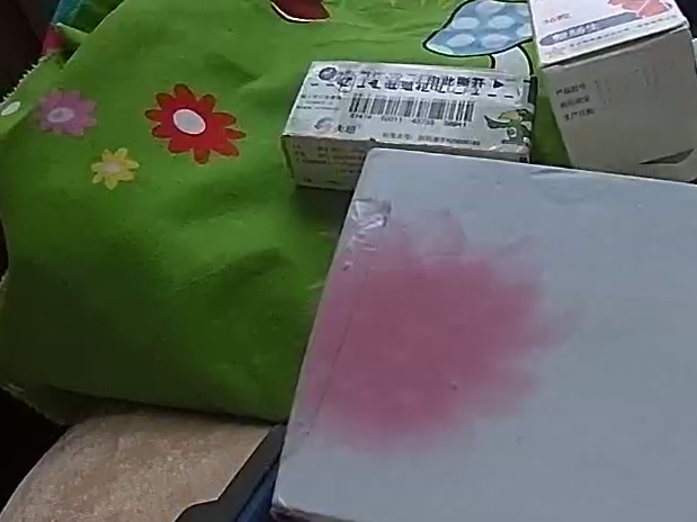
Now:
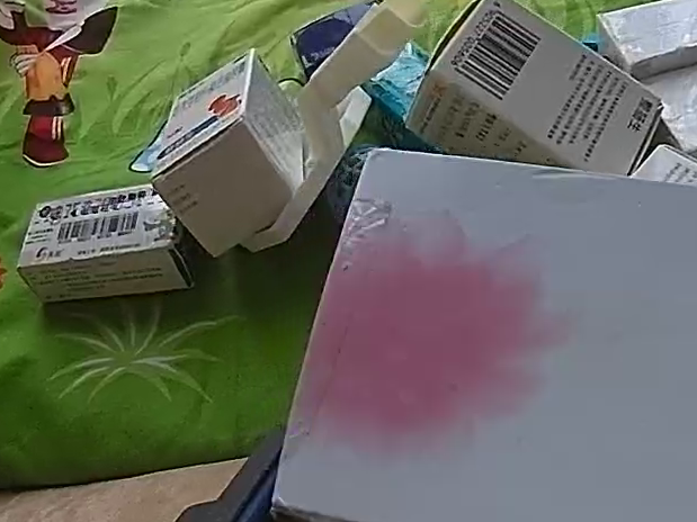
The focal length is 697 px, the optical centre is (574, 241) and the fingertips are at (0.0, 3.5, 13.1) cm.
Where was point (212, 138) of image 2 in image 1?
[639, 39]
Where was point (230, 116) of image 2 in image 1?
[661, 19]
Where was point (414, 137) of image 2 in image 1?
out of view
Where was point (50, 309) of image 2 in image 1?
[306, 197]
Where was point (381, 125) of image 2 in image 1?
out of view
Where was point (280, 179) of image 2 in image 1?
out of view
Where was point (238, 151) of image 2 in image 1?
[667, 62]
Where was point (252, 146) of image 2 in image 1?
[686, 62]
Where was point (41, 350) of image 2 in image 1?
[296, 248]
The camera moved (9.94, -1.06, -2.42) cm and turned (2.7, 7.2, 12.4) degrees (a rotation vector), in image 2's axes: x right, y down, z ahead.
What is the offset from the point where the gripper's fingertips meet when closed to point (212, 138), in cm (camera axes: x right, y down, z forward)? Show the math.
In image 1: (639, 39)
Lens distortion: too large to triangulate
Estimated depth ≈ 19.7 cm
Right of the camera ≈ -11.4 cm
Down from the camera ≈ -3.2 cm
From the fingertips = (right, down, depth) - fingertips = (-11.4, -3.2, 19.7) - (0.0, 3.5, 13.1) = (-11.4, -6.7, 6.6) cm
Between the fingers? no
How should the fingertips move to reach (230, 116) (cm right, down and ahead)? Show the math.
In image 1: (661, 19)
Lens distortion: too large to triangulate
Estimated depth ≈ 20.0 cm
Right of the camera ≈ -10.9 cm
Down from the camera ≈ -4.0 cm
From the fingertips = (right, down, depth) - fingertips = (-10.9, -4.0, 20.0) - (0.0, 3.5, 13.1) = (-10.9, -7.5, 6.9) cm
Between the fingers? no
